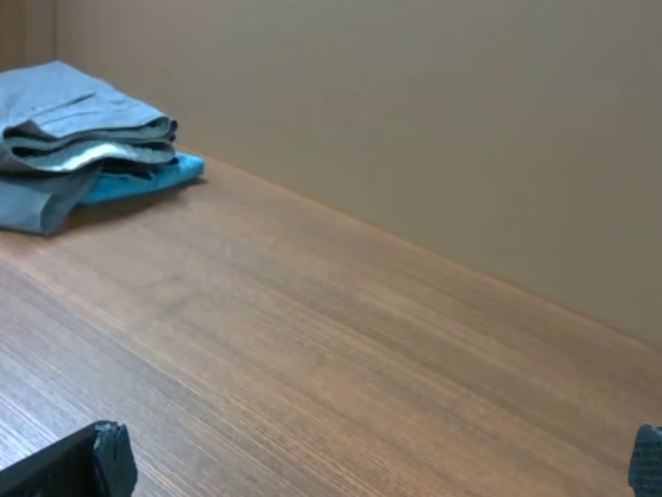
What is the true 3D distance from the brown wall located at [524, 119] to the folded shorts located at [50, 119]?
(A) 73.7 centimetres
(B) 49.7 centimetres
B
Tell me if the folded shorts located at [50, 119] is nearer to the camera than 120 centimetres.
(A) No
(B) Yes
B
Length of the straight line joining the surface at [373, 425] and the surface at [261, 40]?
(A) 19.8 centimetres
(B) 54.8 centimetres
(C) 11.9 centimetres
(D) 32.9 centimetres
B
